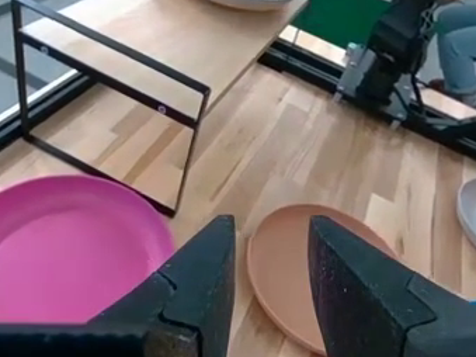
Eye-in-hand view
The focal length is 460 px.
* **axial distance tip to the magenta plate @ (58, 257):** 27.5 cm
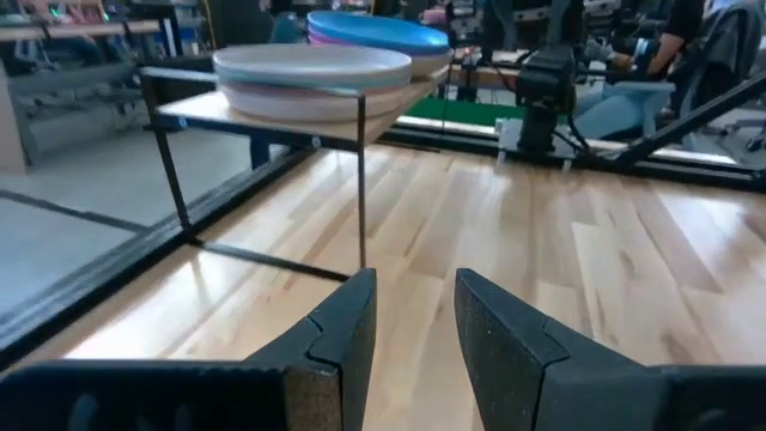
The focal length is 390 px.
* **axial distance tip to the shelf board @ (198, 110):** 25.9 cm
